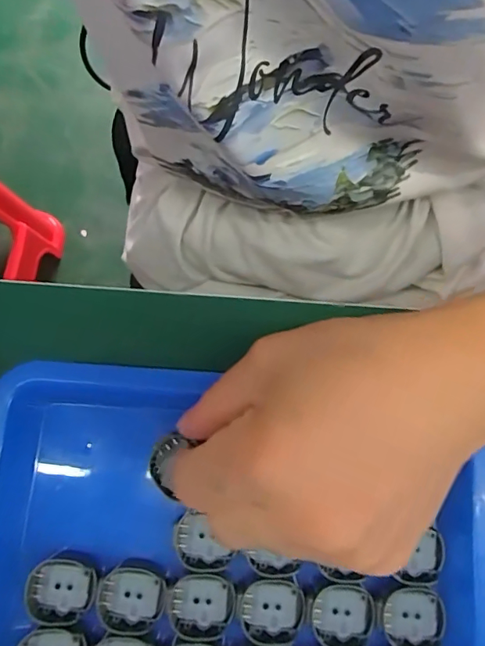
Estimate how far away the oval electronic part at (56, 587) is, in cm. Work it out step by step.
Edges: (24, 591), (95, 591)
True size ≈ 3.1 cm
Size in the image = 95 − 24 = 71 px
Focal length ≈ 480 px
Depth = focal length × true size / size in the image = 480 × 3.1 / 71 = 21.0 cm
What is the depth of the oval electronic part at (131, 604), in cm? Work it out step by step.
Edges: (131, 564), (131, 634)
True size ≈ 3.1 cm
Size in the image = 634 − 564 = 70 px
Depth = focal length × true size / size in the image = 480 × 3.1 / 70 = 21.3 cm
